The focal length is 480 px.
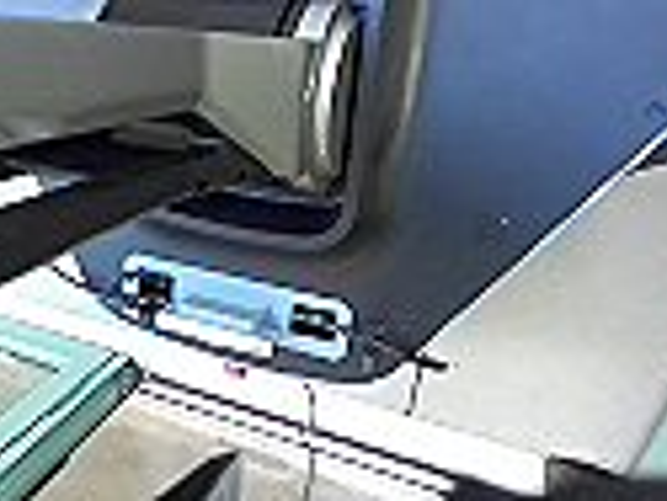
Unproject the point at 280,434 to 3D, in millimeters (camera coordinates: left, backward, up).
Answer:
(109, -973, -374)

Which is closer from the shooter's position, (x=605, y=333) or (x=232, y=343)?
(x=232, y=343)

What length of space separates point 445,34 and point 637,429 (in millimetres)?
670

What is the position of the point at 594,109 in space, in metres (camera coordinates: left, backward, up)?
(-0.171, -0.317, 0.093)

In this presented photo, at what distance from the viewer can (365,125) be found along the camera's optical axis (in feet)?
1.064

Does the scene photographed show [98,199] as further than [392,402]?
No

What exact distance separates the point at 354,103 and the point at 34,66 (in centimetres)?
21.6

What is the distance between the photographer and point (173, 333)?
1.570ft

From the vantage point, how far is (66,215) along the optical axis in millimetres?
166

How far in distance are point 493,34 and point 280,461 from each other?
35.58 inches

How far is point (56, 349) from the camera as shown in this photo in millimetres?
1063

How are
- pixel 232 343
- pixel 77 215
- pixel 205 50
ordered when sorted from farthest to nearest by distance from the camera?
pixel 232 343, pixel 205 50, pixel 77 215

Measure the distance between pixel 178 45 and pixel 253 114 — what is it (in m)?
0.061

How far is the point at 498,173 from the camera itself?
1.115 feet

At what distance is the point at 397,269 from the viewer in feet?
1.231

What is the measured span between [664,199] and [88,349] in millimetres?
1100

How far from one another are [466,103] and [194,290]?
28.9cm

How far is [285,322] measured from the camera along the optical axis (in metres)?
0.430

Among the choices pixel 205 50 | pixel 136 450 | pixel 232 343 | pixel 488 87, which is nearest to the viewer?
pixel 205 50

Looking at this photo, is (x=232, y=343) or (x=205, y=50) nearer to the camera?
(x=205, y=50)

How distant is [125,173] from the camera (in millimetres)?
197

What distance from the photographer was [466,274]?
0.362 metres

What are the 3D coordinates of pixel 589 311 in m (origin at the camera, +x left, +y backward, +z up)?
(-0.347, -0.654, -0.084)
